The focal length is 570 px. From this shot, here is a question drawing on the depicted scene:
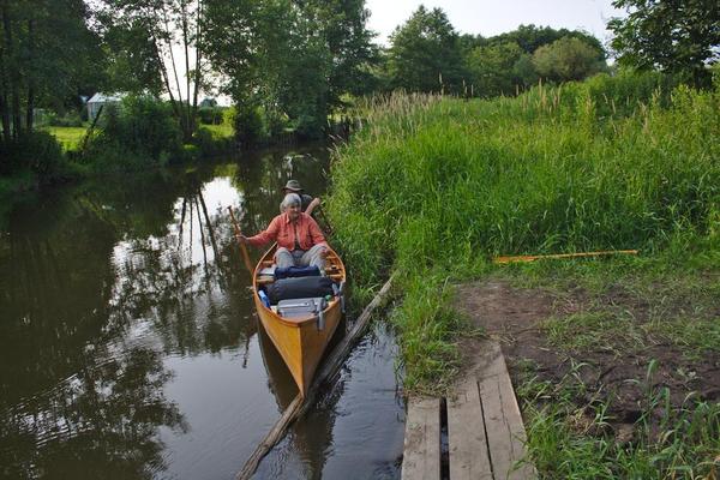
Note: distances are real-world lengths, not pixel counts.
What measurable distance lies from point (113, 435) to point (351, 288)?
376 centimetres

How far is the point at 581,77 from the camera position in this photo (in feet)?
152

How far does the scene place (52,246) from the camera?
1246 cm

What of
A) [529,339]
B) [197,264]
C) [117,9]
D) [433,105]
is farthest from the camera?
[117,9]

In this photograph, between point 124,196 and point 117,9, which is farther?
point 117,9

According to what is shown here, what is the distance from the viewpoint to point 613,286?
18.3ft

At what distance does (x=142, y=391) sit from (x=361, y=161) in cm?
563

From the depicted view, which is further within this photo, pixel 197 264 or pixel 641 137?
pixel 197 264

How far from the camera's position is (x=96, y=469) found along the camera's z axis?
448cm

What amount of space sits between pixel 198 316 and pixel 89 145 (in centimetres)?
2064

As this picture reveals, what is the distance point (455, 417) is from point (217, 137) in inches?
1250

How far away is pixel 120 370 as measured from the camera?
6.22 metres

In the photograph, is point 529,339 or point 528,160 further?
point 528,160

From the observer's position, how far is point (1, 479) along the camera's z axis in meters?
4.45

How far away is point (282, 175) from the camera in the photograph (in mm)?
23062

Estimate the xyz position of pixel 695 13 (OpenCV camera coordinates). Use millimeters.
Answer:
(6767, -4564, 11461)

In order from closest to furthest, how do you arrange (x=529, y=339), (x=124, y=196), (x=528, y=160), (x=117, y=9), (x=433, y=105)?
(x=529, y=339), (x=528, y=160), (x=433, y=105), (x=124, y=196), (x=117, y=9)

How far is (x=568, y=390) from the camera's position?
3.84m

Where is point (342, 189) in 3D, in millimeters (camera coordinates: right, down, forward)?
(-313, -916, 10203)

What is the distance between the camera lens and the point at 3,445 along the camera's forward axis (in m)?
4.87

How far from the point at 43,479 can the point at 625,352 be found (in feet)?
14.8

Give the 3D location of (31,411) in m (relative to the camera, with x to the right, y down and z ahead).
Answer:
(-3.12, 1.63, 5.40)

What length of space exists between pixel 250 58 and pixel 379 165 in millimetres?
27461
